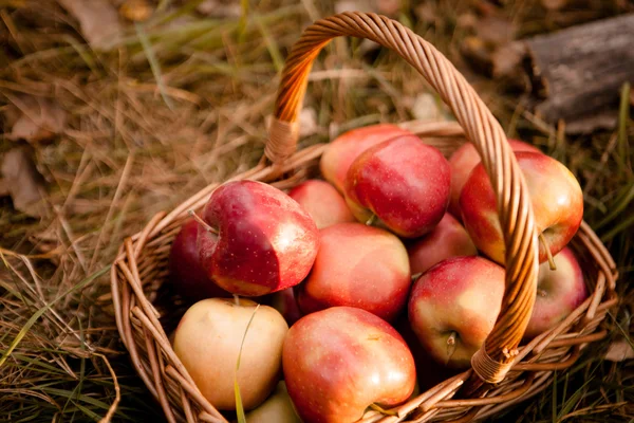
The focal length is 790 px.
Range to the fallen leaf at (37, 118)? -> 67 cm.
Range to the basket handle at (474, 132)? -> 41 cm.
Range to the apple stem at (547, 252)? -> 46 cm.
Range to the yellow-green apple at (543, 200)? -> 47 cm.
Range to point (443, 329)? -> 48 cm.
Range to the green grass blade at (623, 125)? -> 64 cm.
